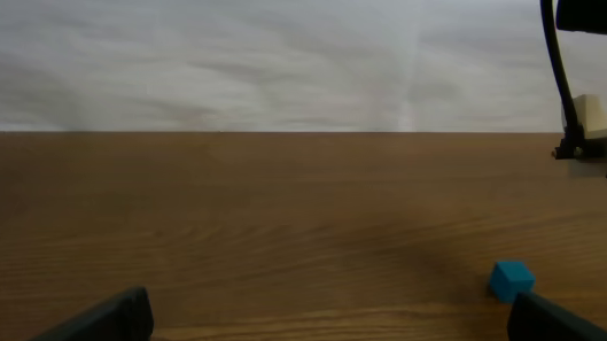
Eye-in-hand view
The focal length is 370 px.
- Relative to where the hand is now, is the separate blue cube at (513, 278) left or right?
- right
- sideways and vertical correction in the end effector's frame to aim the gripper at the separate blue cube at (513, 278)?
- 6.1 inches to the right, 6.1 inches down
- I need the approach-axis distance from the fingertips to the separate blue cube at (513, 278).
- about 7.6 inches
